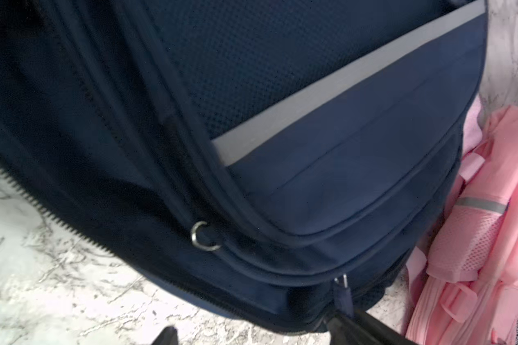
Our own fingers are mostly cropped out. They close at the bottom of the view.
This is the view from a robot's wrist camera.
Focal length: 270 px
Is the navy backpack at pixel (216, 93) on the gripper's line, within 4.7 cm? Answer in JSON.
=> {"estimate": false}
